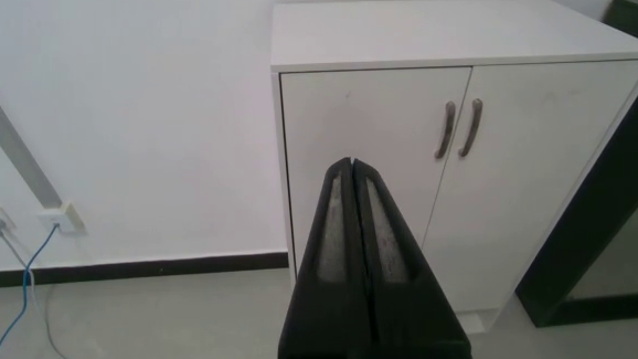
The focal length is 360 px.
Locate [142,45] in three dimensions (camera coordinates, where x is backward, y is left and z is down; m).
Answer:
(-0.796, 0.383, -0.290)

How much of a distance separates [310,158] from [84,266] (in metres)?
1.050

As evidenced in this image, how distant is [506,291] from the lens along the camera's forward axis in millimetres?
965

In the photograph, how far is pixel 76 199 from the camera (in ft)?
3.438

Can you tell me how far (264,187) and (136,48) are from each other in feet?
1.579

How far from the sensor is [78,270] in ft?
4.058

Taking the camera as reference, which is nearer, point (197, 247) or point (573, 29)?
point (573, 29)

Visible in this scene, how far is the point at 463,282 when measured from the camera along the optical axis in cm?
92.7

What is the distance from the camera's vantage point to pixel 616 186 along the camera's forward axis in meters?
0.809

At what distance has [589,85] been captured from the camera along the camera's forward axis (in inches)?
22.70

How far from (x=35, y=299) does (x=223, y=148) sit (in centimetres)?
90.5

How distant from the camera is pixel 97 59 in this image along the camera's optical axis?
0.805 m

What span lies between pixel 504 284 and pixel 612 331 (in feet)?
1.787

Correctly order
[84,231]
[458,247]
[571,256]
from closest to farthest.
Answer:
[458,247] < [571,256] < [84,231]

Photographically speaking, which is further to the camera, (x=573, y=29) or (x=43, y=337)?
(x=43, y=337)

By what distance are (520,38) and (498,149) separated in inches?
7.31

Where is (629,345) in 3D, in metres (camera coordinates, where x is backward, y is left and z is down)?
(-1.118, -0.982, 0.524)

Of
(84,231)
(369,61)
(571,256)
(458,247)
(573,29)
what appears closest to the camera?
(369,61)

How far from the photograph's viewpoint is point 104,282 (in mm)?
1278

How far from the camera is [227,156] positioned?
997mm

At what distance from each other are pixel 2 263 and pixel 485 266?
4.902ft

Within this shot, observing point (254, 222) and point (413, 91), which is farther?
point (254, 222)

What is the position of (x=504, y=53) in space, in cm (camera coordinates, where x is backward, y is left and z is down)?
(-53.7, -27.6, -18.7)
